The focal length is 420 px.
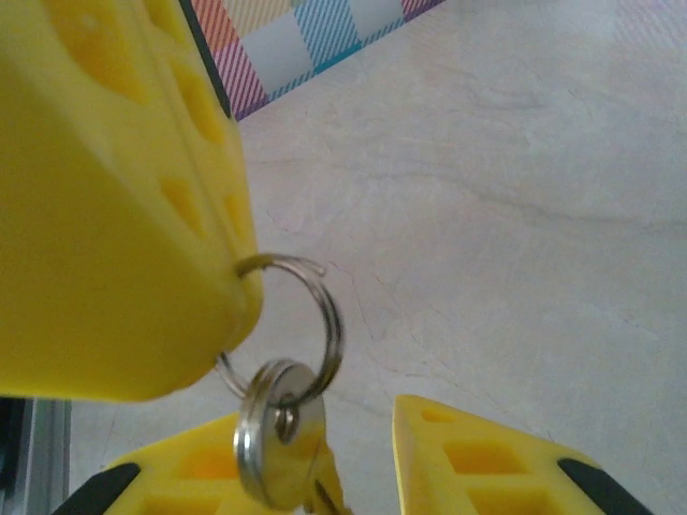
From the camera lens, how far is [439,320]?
26.4 centimetres

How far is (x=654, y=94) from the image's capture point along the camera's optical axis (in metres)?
0.33

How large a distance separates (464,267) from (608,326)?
9.0cm

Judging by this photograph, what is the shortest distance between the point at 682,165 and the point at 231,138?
1.082 feet

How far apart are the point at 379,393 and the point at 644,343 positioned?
14.1cm

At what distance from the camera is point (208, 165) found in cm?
5.0

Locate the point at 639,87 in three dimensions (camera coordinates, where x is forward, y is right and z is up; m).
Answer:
(0.346, 0.249, 0.142)

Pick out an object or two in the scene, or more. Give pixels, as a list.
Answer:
- key (281,435)

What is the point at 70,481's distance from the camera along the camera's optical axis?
279 mm

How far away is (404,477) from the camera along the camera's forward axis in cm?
8.3

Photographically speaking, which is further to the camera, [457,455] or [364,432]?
[364,432]

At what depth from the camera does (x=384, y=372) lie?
0.25 metres

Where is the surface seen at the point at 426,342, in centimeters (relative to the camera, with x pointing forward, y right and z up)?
(25.7, 5.4, -5.1)

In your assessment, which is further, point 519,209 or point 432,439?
point 519,209

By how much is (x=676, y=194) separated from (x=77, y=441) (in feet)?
1.43

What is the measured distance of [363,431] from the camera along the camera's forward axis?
0.23 m

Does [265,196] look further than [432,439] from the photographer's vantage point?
Yes

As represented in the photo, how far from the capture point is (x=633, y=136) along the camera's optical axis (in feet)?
1.02
